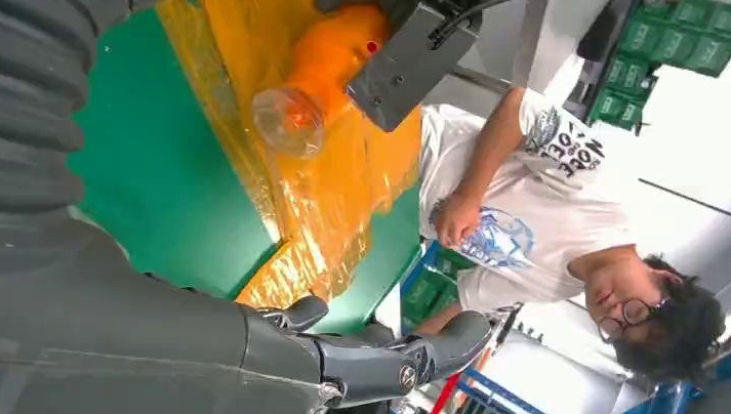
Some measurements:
(1) I want to know how far the surface at (x=107, y=44) is from the camera. Report lengths in meters.
Solution: 0.286
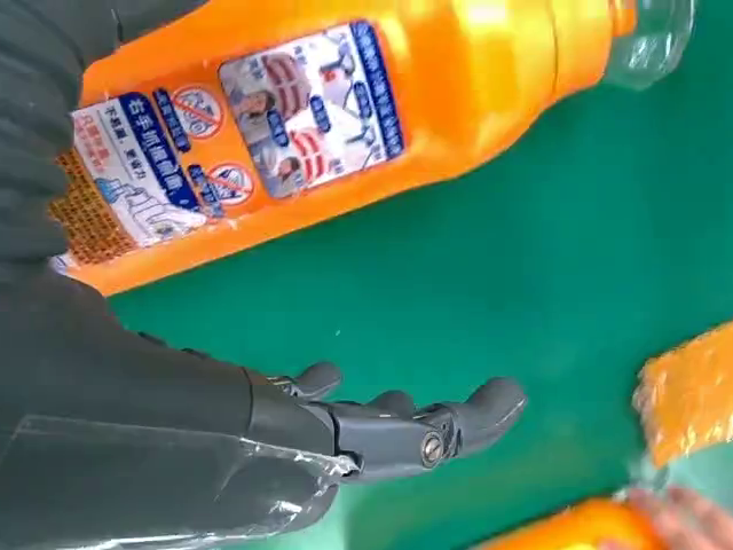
(2) I want to know how far the orange bottle at (x=320, y=127) is from the camera. Report lengths in meters.
Solution: 0.165
